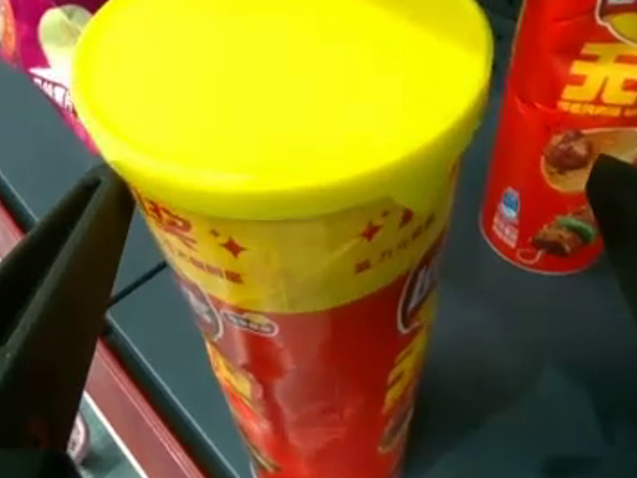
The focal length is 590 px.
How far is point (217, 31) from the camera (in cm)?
9.7
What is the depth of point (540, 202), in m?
0.272
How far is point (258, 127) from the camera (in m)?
0.082
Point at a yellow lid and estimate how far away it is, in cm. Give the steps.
Pixel: (286, 58)
Edge pixels: (74, 77), (488, 77)
Apparent size = 488 − 74 = 414 px
True size ≈ 6.4 cm
Distance = focal length × true size ÷ apparent size = 590 × 6.4 ÷ 414 = 9.1 cm
